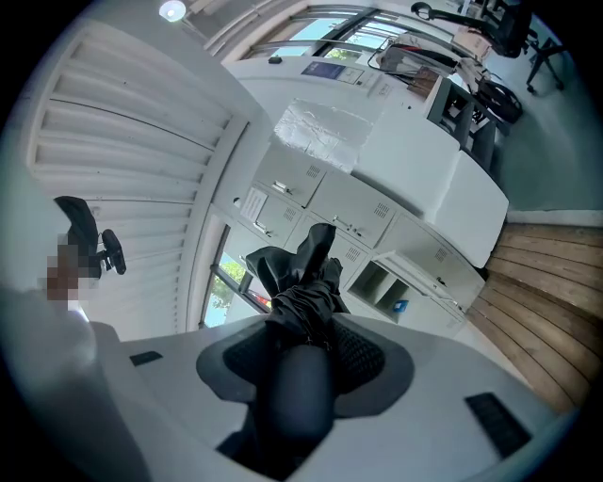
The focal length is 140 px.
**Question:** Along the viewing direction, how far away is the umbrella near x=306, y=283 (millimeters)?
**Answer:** 114 mm

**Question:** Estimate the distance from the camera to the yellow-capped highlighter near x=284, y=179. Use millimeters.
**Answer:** not in this picture

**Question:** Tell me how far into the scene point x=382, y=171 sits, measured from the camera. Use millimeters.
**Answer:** 718 mm

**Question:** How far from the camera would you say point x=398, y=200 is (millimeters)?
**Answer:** 761 mm

